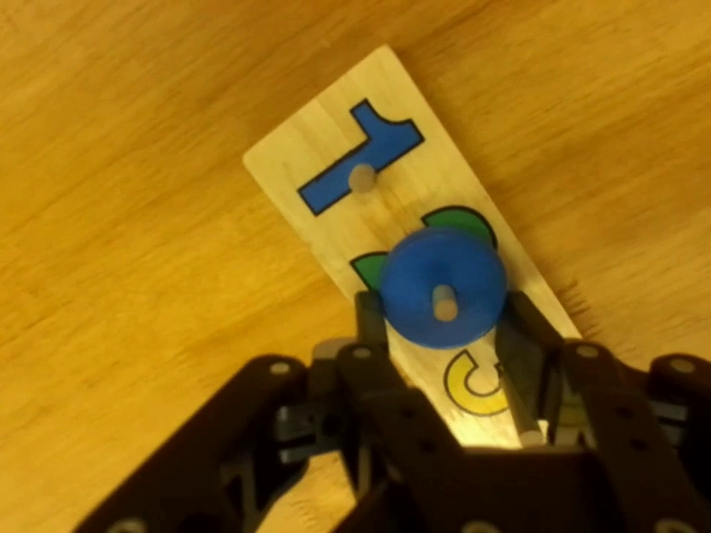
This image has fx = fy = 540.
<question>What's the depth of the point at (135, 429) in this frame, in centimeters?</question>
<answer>It's 21.7 cm away.</answer>
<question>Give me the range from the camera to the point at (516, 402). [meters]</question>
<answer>About 0.174 m from the camera.</answer>
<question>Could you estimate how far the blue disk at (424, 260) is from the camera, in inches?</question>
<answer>It's 6.3 in away.</answer>
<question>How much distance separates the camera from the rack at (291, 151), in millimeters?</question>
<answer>Close to 168 mm.</answer>
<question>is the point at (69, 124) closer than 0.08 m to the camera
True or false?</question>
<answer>False</answer>
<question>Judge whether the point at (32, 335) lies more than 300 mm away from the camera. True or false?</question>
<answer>False</answer>
